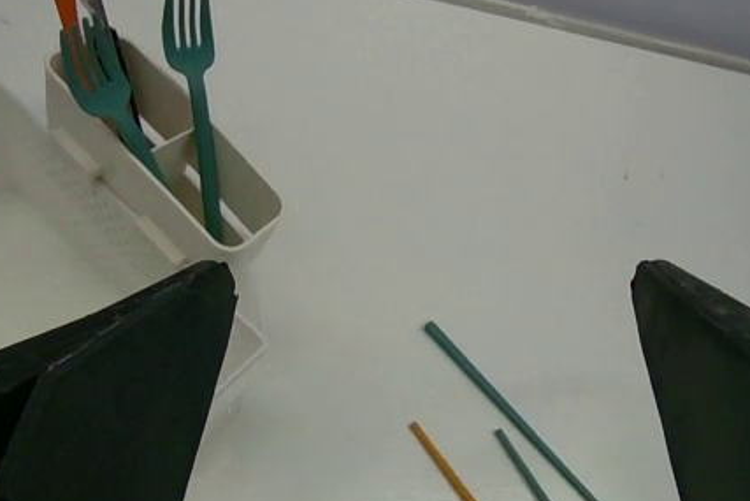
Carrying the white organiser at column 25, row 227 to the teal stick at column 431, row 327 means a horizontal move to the right in the frame.
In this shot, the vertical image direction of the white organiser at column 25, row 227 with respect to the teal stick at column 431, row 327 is up.
